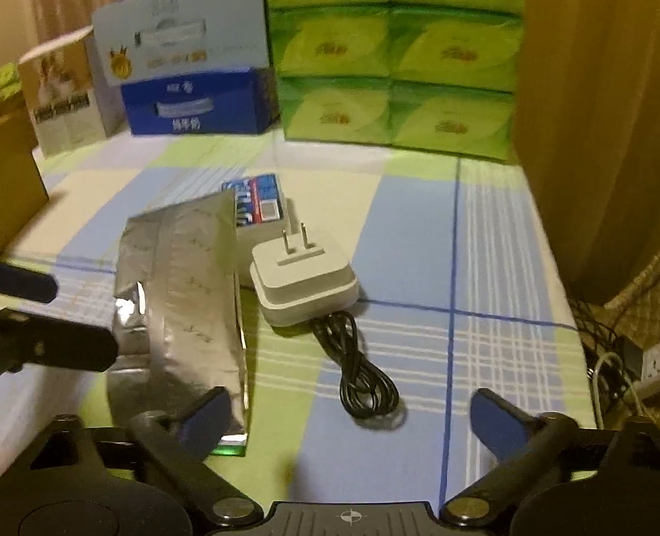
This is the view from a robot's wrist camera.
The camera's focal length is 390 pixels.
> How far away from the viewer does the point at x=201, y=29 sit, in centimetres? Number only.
41.1
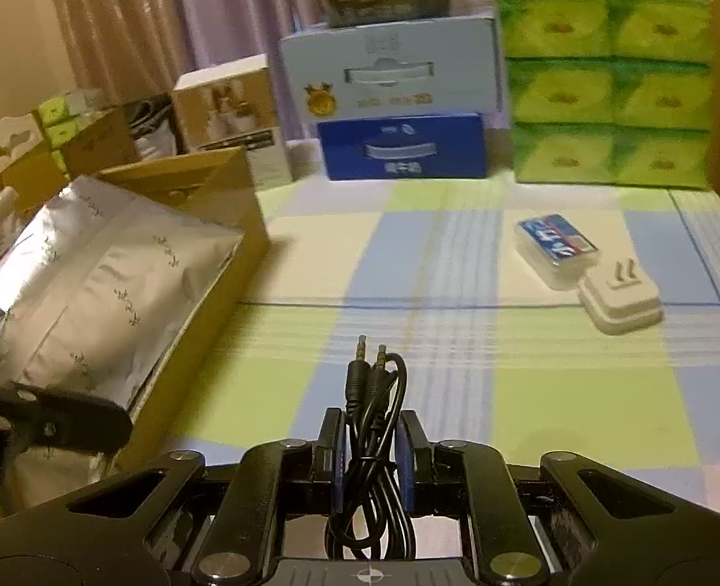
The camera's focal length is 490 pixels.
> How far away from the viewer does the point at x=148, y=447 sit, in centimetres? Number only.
34.8
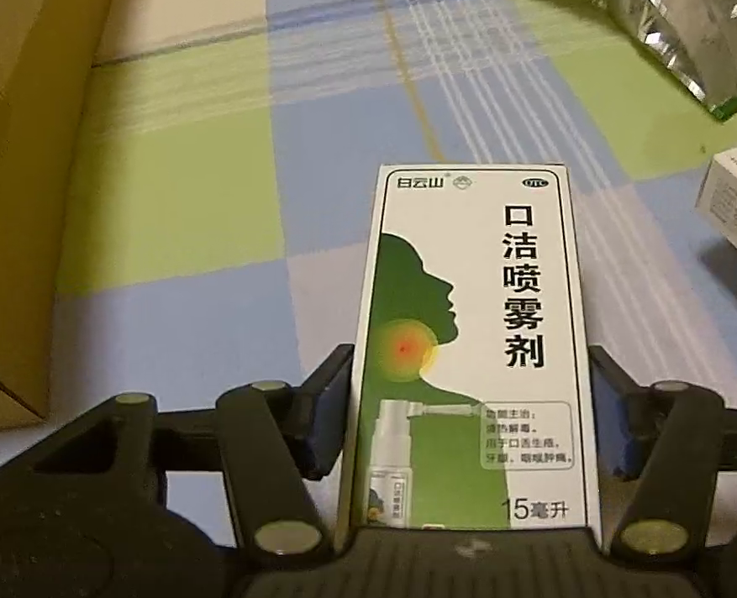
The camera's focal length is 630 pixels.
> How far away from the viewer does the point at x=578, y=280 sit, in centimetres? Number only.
14.7
